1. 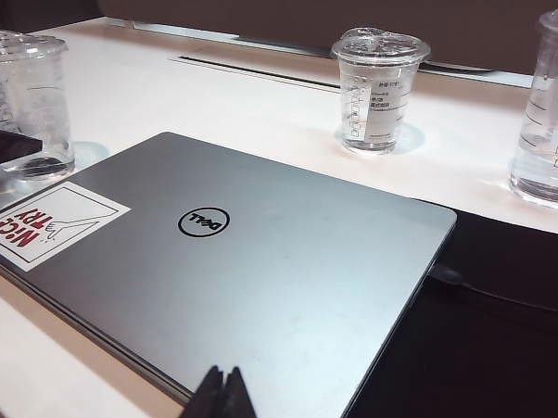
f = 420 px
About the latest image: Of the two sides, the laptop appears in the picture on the left.
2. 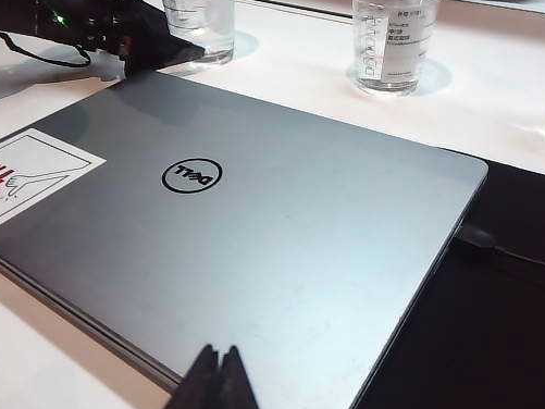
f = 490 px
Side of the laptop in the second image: left.
